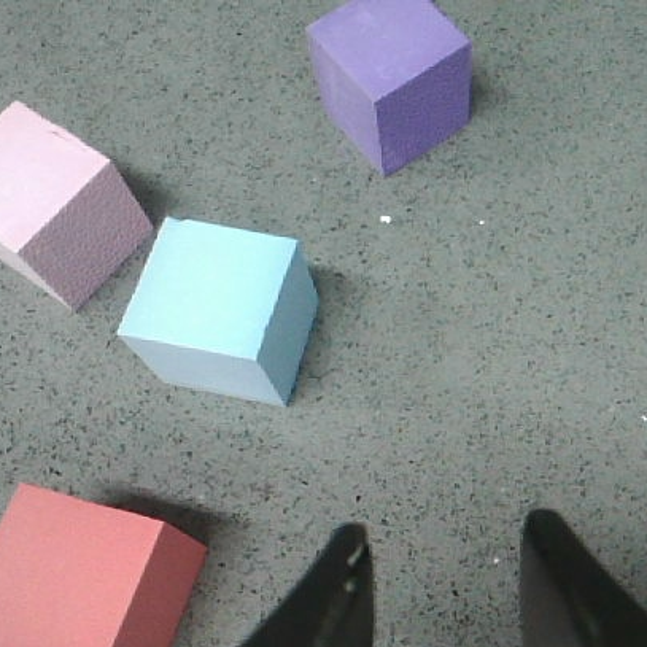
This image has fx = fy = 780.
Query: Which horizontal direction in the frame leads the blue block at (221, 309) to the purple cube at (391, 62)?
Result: right
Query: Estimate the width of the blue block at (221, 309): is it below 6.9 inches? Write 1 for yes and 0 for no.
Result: 1
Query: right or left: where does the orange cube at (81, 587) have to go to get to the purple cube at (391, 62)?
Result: right
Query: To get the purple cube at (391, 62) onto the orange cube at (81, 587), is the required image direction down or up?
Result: down
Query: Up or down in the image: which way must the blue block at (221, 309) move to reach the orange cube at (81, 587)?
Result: down
